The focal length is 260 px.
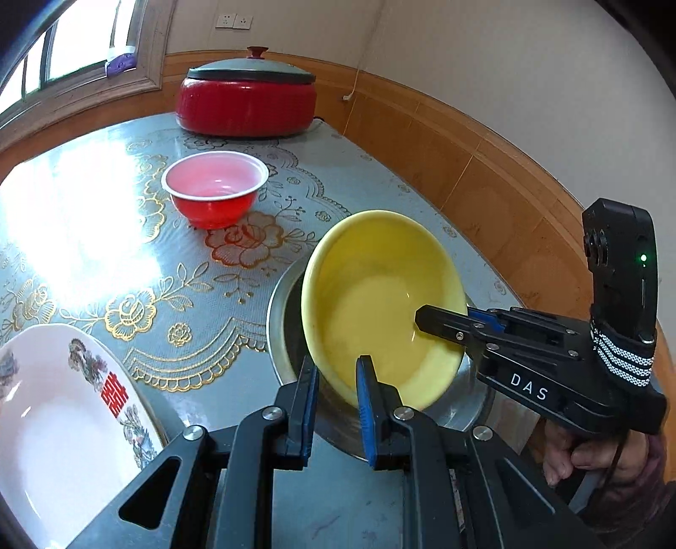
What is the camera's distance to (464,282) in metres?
0.328

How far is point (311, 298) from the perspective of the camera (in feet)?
0.395

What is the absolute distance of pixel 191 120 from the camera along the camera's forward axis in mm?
365

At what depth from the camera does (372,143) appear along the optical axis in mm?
1347

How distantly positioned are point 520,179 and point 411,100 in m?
0.695

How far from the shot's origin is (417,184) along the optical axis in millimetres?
1199

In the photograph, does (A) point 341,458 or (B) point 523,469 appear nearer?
(B) point 523,469

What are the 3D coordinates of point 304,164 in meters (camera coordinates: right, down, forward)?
(-0.056, -0.225, 0.409)

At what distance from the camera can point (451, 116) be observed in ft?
2.940

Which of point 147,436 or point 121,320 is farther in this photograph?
point 121,320

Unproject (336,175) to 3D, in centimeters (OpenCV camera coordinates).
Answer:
(0.0, -20.5, 41.3)

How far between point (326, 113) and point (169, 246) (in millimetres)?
1548

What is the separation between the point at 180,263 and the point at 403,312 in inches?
8.15

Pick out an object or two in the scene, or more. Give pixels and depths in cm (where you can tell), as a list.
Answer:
- yellow bowl [380,295]: 17.7 cm
- red bowl [215,190]: 27.8 cm
- steel basin [276,325]: 14.7 cm
- table [105,262]
- red electric pot [247,101]: 36.0 cm

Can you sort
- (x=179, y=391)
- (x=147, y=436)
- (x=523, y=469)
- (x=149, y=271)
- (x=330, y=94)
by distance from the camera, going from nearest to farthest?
(x=523, y=469), (x=147, y=436), (x=179, y=391), (x=149, y=271), (x=330, y=94)

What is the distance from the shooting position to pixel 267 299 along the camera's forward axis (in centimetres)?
22.4

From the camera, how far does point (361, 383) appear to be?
0.330 feet

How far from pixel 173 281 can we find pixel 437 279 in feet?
0.735
